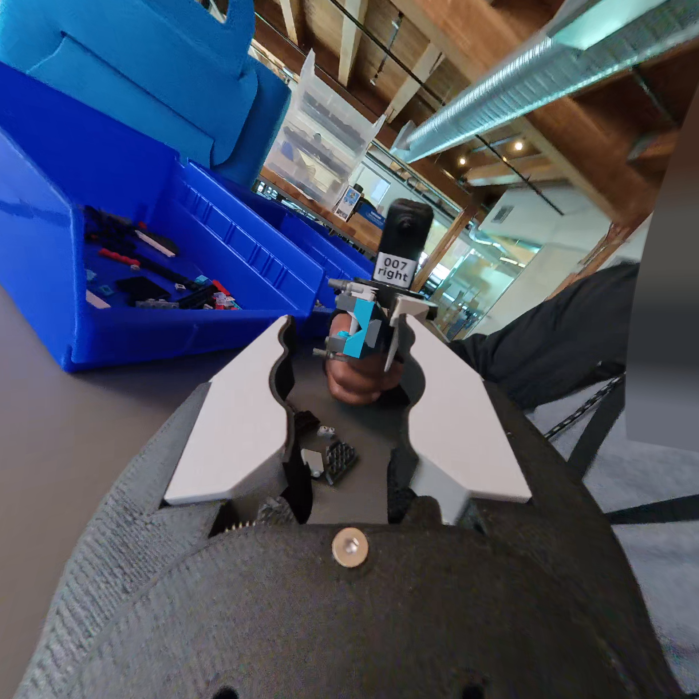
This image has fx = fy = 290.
the blue bin @ column 189, row 332 depth from viewpoint ... 0.201 m
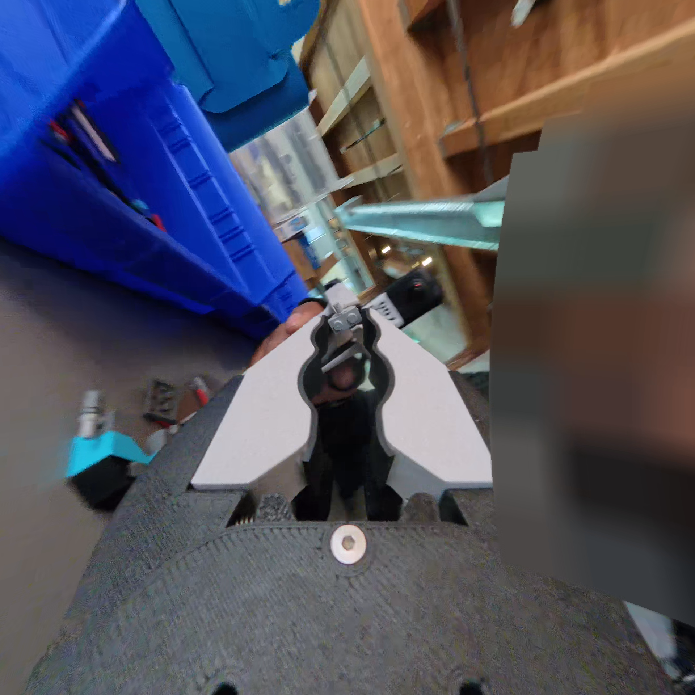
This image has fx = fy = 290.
the small light-grey studded plate @ column 344, row 322 depth from viewpoint ... 0.145 m
